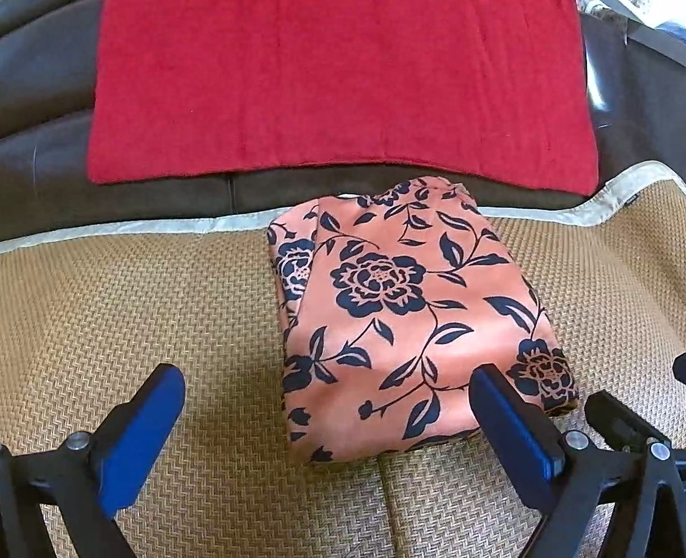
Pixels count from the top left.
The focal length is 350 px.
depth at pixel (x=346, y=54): 46.4 centimetres.
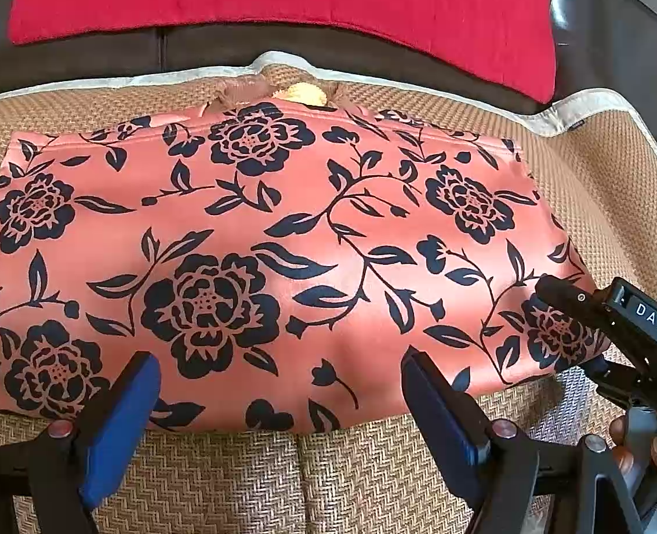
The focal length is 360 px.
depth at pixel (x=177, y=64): 37.4 centimetres.
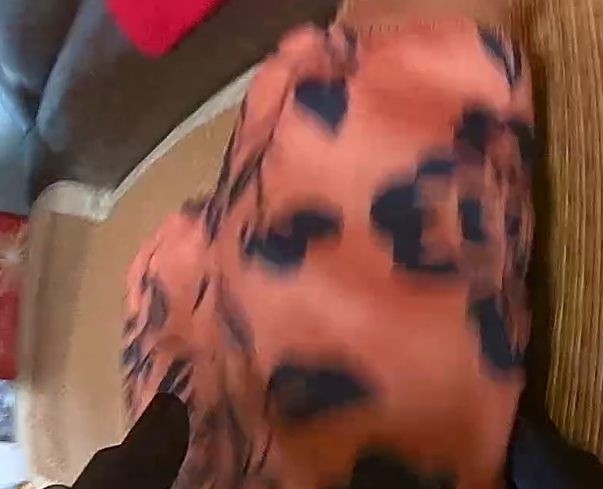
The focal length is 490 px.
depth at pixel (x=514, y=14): 12.9 centimetres.
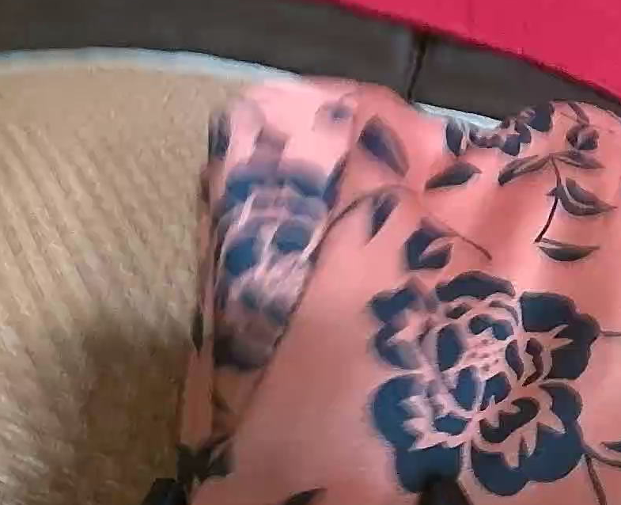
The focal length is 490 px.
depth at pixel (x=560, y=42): 41.5 centimetres.
